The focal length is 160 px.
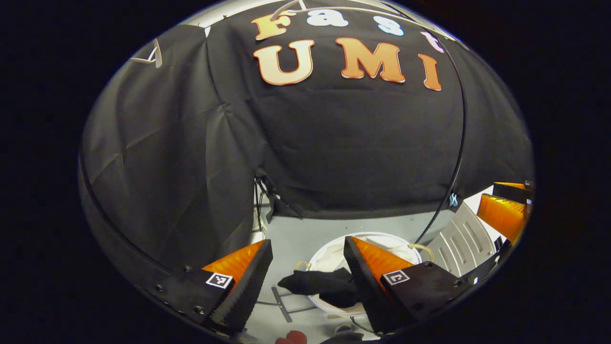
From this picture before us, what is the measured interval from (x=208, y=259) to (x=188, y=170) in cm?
49.5

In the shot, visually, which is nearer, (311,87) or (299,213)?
(311,87)

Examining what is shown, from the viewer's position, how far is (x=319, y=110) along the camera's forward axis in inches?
27.24

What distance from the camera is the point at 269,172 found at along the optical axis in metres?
0.902

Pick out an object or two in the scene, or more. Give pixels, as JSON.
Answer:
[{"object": "black garment", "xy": [319, 285]}, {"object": "grey slatted chair", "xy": [465, 246]}, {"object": "black cable", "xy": [458, 157]}, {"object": "round white laundry hamper", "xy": [380, 239]}]

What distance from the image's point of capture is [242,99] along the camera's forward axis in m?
0.673

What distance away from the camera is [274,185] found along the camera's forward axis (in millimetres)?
915

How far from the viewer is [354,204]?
1.025 m

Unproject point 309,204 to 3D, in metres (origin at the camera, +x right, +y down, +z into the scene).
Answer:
(0.032, 0.236, 1.030)

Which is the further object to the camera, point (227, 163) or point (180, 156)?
point (227, 163)

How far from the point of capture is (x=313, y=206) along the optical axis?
104.0cm

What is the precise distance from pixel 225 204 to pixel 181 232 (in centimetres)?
30.1

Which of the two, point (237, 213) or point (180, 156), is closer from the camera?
point (180, 156)

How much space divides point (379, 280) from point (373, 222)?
3.715ft

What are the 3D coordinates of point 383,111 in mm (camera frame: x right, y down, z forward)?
(405, -371, 656)

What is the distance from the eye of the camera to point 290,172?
909mm

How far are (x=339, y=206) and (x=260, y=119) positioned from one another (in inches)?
32.46

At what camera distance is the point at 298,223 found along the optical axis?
975 millimetres
